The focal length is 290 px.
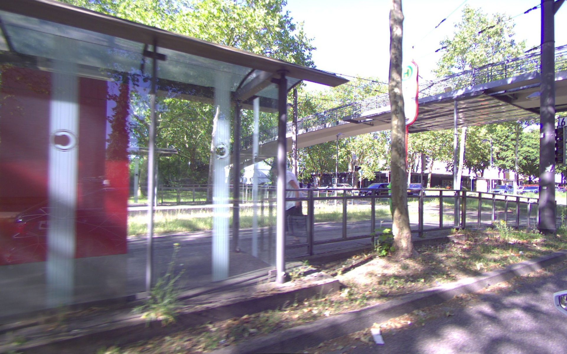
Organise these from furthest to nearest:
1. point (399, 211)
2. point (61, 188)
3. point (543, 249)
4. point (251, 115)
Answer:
1. point (543, 249)
2. point (399, 211)
3. point (251, 115)
4. point (61, 188)

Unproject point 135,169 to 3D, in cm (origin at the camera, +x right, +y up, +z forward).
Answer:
(-138, 8, 268)

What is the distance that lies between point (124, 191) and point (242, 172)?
47456 millimetres

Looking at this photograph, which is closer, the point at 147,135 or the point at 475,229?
the point at 147,135

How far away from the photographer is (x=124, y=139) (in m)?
2.68

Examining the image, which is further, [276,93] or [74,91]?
[276,93]

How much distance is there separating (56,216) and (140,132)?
916 millimetres

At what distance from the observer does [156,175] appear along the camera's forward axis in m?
2.60

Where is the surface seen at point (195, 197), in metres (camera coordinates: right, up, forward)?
(-4.46, -0.89, 14.45)

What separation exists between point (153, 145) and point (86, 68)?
0.81m

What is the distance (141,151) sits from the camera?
99.3 inches

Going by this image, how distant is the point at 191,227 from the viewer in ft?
27.4

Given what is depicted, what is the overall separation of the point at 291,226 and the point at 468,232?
4457 millimetres

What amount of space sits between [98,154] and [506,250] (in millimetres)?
6849

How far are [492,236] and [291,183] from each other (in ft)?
16.7

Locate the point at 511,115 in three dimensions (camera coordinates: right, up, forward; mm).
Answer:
(12558, 3426, 16190)

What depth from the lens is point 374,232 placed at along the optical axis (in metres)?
5.29

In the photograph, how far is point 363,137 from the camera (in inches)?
1998

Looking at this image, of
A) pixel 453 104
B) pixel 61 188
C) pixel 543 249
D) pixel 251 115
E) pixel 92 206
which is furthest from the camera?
pixel 453 104

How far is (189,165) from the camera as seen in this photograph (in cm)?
3794

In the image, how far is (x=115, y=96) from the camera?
2648 millimetres

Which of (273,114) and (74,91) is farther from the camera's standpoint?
(273,114)

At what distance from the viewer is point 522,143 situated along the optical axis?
64.7 metres
